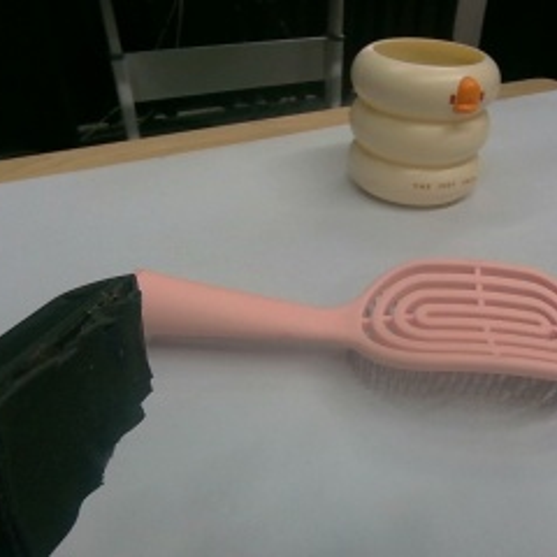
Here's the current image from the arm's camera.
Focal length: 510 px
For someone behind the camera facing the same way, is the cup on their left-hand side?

no

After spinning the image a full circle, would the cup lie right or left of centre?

right

